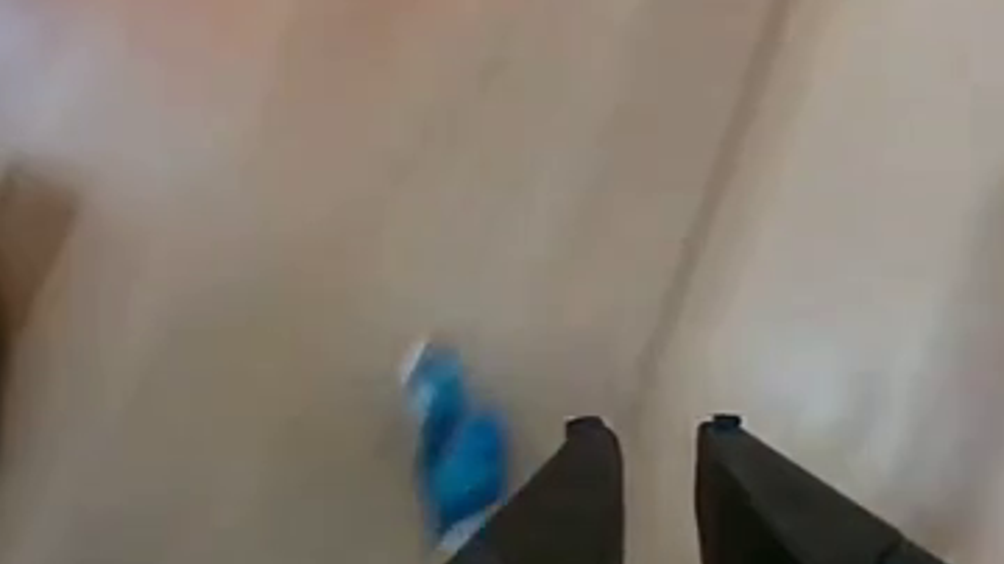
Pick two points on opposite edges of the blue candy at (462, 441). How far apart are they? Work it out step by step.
True size: about 1.8 cm
Endpoints: (417, 448), (505, 436)
Apparent size = sqrt((505 - 417)^2 + (448 - 436)^2) = 89 px
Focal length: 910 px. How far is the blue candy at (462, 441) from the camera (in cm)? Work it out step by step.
Distance from the camera = focal length * true size / apparent size = 910 * 1.8 / 89 = 18.4 cm
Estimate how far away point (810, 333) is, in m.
0.196
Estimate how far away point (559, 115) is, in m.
0.209
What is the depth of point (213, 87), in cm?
21.9
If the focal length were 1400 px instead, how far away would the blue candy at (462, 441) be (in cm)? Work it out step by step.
Distance from the camera = focal length * true size / apparent size = 1400 * 1.8 / 89 = 28.3 cm
